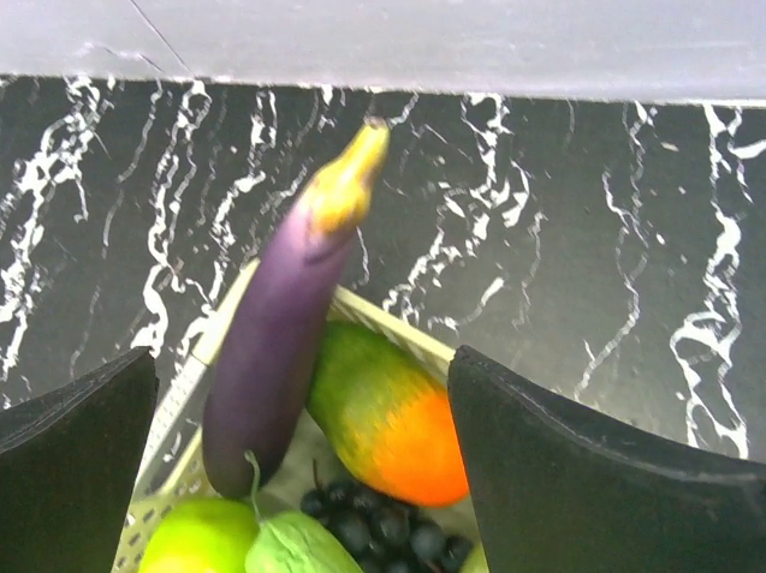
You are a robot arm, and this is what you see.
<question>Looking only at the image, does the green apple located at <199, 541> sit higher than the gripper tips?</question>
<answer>No.</answer>
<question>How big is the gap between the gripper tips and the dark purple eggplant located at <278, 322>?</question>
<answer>Something like 6.7 cm.</answer>
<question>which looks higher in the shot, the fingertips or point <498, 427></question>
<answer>In the shot, the fingertips appear higher than point <498, 427>.</answer>
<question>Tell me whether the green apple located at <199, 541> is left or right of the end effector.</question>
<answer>The answer is left.</answer>
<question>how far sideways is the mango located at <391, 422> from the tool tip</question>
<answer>Best guess: 4.2 cm to the right.</answer>
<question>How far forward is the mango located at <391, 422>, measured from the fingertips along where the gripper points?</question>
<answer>Still 2.8 cm.</answer>
